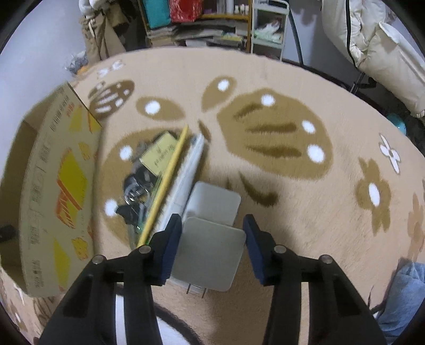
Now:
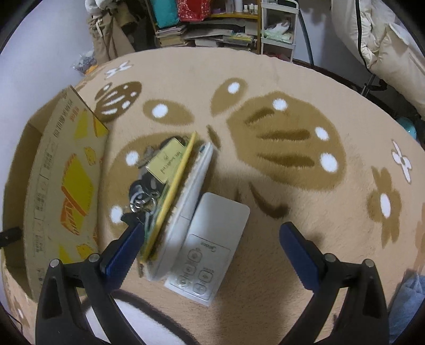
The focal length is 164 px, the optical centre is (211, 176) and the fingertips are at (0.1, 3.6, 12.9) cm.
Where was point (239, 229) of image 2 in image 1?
[231, 216]
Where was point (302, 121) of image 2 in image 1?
[290, 115]
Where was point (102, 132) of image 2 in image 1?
[95, 129]
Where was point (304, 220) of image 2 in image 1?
[293, 207]
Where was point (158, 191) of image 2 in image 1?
[152, 183]
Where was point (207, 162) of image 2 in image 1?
[199, 153]
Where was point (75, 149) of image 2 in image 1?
[70, 144]
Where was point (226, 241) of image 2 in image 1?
[218, 228]
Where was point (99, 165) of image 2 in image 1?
[93, 160]
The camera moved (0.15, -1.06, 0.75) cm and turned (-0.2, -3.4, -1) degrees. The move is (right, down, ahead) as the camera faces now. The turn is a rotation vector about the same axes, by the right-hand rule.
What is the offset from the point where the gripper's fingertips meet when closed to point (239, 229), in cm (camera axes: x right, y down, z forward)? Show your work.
Same point in image 1: (231, 216)
Lens distortion: too large to triangulate
Estimated depth: about 14.1 cm
Right of the camera: about 2.5 cm
Down from the camera: about 4.8 cm
From the fingertips = (right, down, depth) - fingertips = (2.5, 4.8, 14.1) - (0.1, 3.6, 12.9) = (2.4, 1.2, 1.2) cm
Between the fingers? maybe
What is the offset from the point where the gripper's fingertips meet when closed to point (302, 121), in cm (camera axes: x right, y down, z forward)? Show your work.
Same point in image 1: (290, 115)
Lens distortion: too large to triangulate
Estimated depth: about 19.1 cm
Right of the camera: about 12.5 cm
Down from the camera: about -7.6 cm
From the fingertips = (right, down, depth) - fingertips = (12.5, -7.6, 19.1) - (0.1, 3.6, 12.9) = (12.4, -11.2, 6.2) cm
Between the fingers? no
